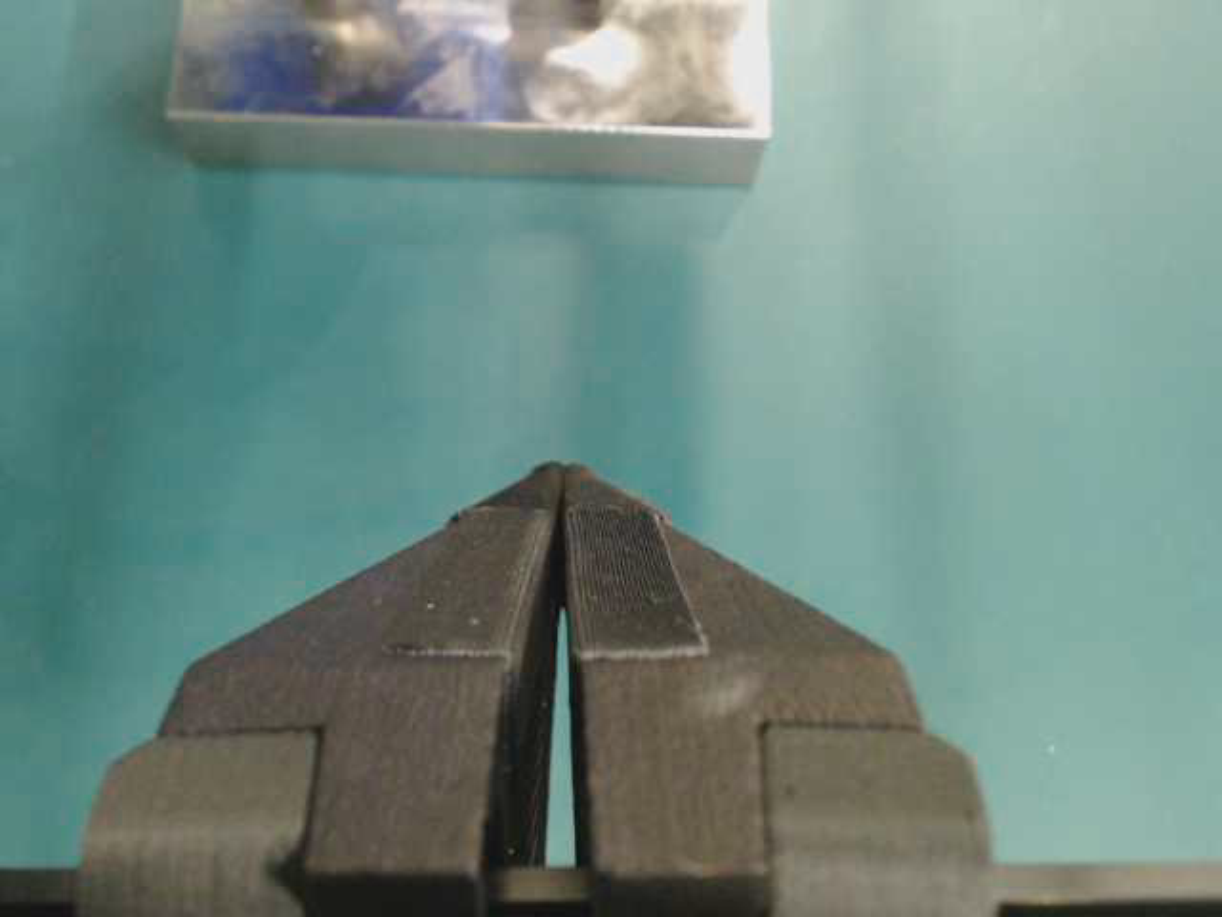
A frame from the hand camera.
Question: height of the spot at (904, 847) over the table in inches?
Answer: 8.6

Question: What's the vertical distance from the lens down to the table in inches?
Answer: 11.1

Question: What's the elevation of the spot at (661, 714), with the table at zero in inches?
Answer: 8.4

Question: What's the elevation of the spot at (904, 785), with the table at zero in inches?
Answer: 8.5

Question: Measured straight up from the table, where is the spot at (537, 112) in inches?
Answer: 0.9

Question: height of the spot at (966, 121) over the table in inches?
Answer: 0.0

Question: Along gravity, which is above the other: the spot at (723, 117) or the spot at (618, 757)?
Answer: spot at (618, 757)

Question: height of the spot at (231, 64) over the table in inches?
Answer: 0.8

